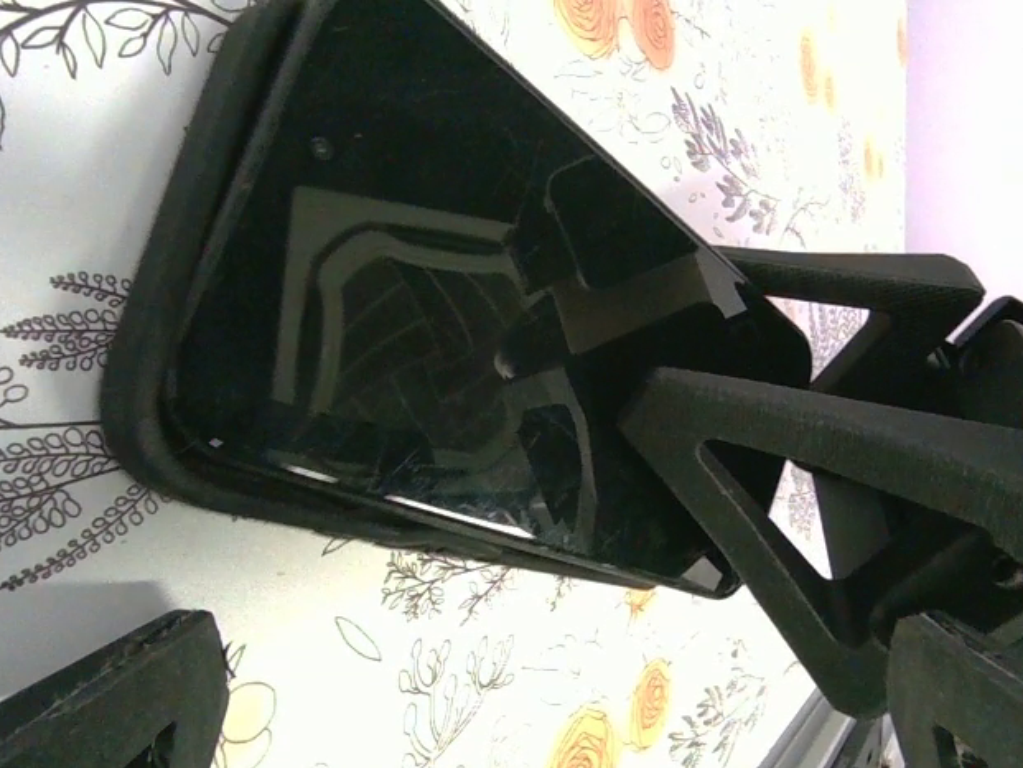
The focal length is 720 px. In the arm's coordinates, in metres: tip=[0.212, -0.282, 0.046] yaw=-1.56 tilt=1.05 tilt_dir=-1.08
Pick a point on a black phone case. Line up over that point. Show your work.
Black phone case: pixel (233, 127)
Where the gripper would land: (343, 599)
Error right in the image ~ -0.025 m
Error up in the image ~ 0.069 m
Image right, in the arm's axes = (cos(yaw), sin(yaw)) = (cos(-1.56), sin(-1.56)) = (0.011, -1.000)
Image up, in the arm's axes = (-sin(yaw), cos(yaw)) = (1.000, 0.011)
Move = error right * image right + error up * image up = -0.025 * (0.011, -1.000) + 0.069 * (1.000, 0.011) = (0.069, 0.026) m
Target = tip + move = (0.212, -0.282) + (0.069, 0.026) = (0.281, -0.256) m
Length of the move = sqrt(0.069**2 + 0.026**2) = 0.074 m
Lined up before the move (within 0.02 m)? 0.074 >= 0.02, so no
